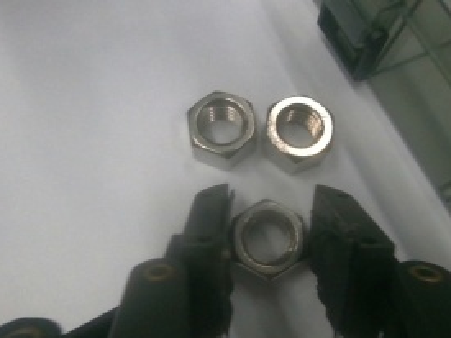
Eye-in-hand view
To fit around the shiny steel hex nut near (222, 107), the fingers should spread two centimetres.
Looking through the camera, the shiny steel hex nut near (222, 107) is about eleven centimetres away.
